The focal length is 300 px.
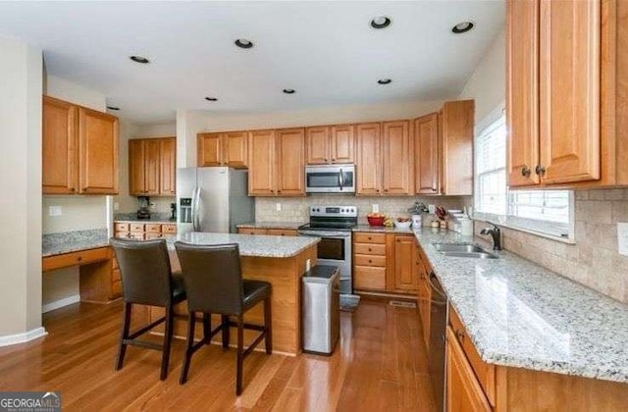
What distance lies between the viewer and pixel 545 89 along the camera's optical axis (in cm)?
113

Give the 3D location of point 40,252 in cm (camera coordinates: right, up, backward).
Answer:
(-254, -43, -281)

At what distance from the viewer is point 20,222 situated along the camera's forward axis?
2645 millimetres

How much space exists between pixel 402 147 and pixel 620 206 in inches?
116

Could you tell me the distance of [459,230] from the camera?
3354 mm

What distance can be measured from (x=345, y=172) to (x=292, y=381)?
2.78 meters

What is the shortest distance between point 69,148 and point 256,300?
266 cm

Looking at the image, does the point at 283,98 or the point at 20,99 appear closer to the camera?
the point at 20,99

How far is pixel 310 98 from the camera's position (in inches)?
164

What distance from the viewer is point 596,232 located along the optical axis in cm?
135

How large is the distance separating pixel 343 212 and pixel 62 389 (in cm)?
349

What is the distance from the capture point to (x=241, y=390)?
1993 millimetres

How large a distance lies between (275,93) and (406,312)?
3.13 metres

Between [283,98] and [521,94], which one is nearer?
[521,94]

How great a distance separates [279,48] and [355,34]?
71cm

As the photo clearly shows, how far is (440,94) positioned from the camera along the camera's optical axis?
13.0 feet

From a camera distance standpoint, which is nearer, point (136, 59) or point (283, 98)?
point (136, 59)

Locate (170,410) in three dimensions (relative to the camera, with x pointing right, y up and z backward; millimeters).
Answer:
(-864, -1229, -1817)

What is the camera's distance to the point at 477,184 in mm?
3180

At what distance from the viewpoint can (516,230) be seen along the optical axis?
2.16 m

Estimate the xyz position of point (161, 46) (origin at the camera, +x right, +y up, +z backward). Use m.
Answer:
(-1.37, 1.43, -2.71)

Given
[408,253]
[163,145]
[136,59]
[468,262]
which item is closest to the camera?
[468,262]

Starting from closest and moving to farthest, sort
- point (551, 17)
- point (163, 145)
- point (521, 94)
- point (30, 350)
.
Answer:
1. point (551, 17)
2. point (521, 94)
3. point (30, 350)
4. point (163, 145)
